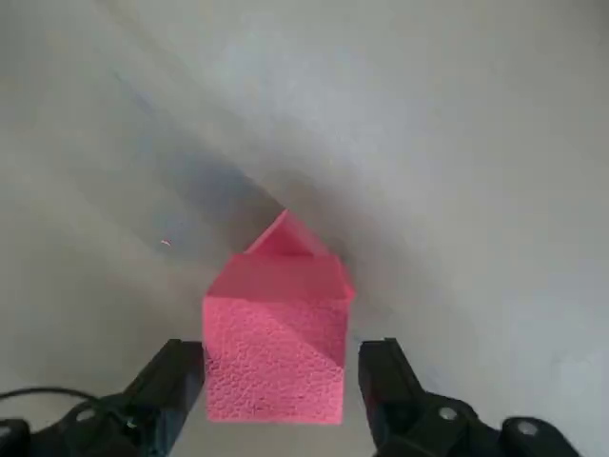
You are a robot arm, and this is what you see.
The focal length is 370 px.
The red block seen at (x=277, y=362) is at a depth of 151 millimeters.
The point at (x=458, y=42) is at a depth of 240 millimeters.
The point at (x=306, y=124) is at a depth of 250 millimeters.
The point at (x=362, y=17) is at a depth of 237 millimeters.
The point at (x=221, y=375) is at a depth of 153 millimeters.
